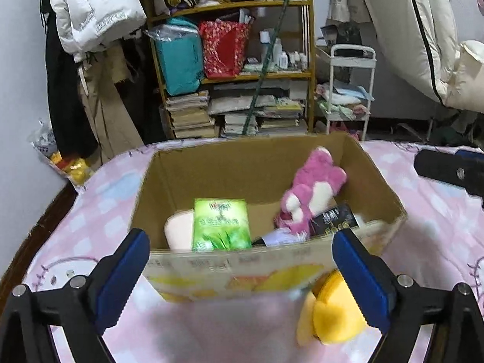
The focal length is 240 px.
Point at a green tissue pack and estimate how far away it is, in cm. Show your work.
Position in the image: (220, 220)
Edge pixels: (193, 225), (248, 225)
Size in the image = 248 - 193 = 55 px
Physical size ~ 5.0 cm
Depth = focal length * physical size / size in the image = 240 * 5.0 / 55 = 21.8 cm
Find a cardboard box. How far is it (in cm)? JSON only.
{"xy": [254, 169], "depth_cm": 30.1}
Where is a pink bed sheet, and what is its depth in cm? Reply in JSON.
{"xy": [228, 356], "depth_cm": 17.9}
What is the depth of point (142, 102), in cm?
107.7
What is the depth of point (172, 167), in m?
0.28
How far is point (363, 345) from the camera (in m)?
0.17
